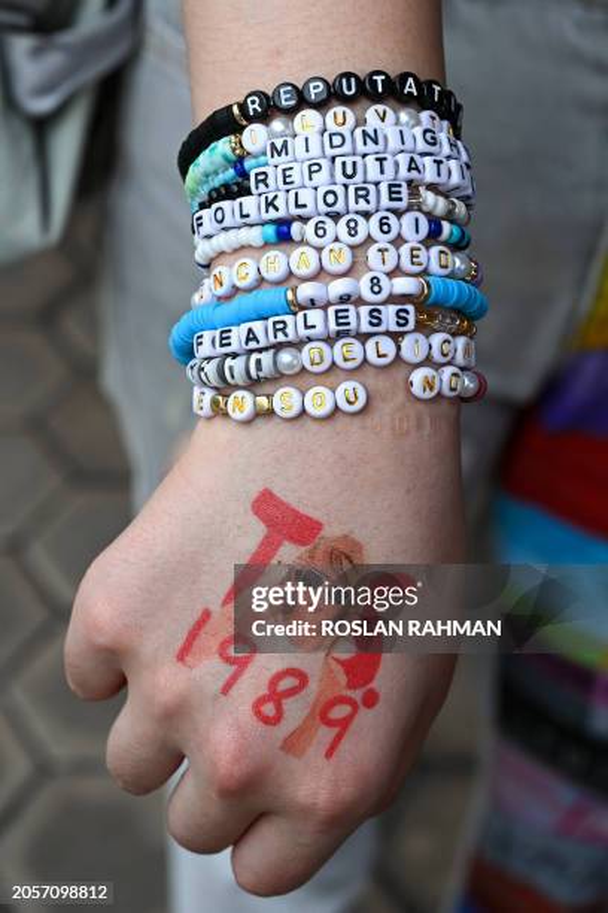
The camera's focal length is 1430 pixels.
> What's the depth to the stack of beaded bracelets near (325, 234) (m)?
Looks like 0.32m.
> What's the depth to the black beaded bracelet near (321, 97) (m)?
Looks like 0.32m.
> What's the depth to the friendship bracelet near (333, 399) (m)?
Looks like 0.32m.
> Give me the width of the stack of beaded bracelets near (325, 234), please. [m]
About 0.07m across.
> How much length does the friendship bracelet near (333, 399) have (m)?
About 0.07m, I think.
